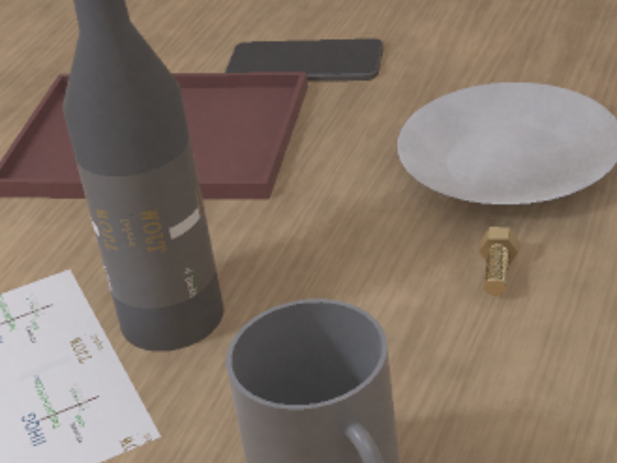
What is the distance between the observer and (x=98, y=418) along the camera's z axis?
0.841 m

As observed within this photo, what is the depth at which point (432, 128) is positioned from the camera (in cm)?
105.6

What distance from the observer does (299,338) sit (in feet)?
2.475

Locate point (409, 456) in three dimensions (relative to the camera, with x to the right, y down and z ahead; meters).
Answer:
(0.063, 0.140, 0.780)

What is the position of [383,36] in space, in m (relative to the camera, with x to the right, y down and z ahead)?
(0.075, -0.194, 1.232)

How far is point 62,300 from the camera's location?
948 mm

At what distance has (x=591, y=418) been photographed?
786 millimetres

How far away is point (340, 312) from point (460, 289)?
0.625ft

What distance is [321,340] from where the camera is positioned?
2.479 feet

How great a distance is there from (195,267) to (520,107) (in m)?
0.361

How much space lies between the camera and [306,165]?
3.474ft

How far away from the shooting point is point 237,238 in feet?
3.235

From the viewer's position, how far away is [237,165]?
1.066m

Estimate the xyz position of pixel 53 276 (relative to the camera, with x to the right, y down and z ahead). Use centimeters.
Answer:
(-19.7, 3.4, 97.4)
